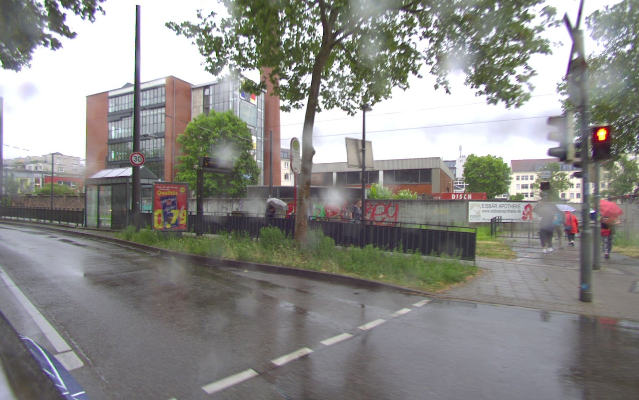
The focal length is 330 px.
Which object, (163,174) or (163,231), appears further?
(163,174)

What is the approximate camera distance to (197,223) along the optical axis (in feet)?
43.9

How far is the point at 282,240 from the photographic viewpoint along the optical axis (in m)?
9.26

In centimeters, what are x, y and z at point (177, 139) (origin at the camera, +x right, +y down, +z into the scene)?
(-1606, -681, 3897)

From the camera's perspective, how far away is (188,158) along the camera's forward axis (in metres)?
37.0

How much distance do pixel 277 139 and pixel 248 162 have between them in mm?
13281

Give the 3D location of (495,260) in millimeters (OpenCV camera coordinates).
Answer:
(5300, 1751, 9734)

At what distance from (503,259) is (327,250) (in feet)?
17.7

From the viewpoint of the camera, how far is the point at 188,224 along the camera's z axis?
44.5 ft

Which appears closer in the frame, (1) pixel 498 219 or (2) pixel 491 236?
(2) pixel 491 236

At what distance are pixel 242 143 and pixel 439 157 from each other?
2280 cm

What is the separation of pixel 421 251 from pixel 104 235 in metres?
14.2

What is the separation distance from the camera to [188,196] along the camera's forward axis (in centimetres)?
1323

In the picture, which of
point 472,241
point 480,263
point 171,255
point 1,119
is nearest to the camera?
point 480,263

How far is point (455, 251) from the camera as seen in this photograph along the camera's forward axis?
883cm

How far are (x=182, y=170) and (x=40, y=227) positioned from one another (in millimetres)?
18930

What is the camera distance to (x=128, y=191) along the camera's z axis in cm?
1466

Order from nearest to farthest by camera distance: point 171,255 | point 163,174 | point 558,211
point 171,255
point 558,211
point 163,174

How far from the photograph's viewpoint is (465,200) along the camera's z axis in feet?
65.7

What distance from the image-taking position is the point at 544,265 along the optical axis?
9146 mm

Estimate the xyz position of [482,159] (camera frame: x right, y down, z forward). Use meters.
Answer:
(23.64, -5.41, 46.82)

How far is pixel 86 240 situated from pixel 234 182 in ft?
78.4

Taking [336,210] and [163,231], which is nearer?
[163,231]
